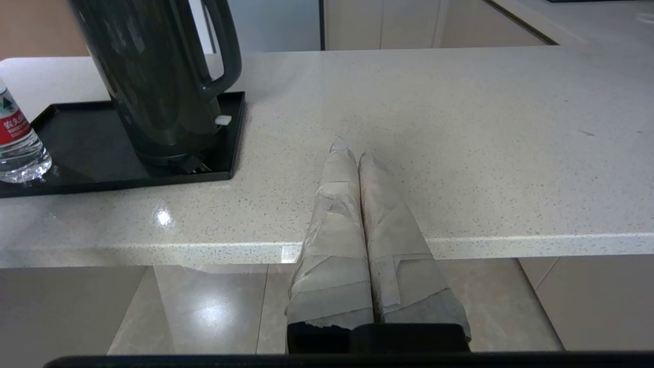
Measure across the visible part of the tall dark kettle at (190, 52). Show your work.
Real size ≈ 16.8 cm
Opposite edges: (108, 89), (236, 33)
Size in the image = √((236 − 108)² + (89 − 33)²) = 140 px
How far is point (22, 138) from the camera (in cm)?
42.2
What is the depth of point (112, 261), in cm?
37.1
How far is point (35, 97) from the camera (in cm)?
59.0
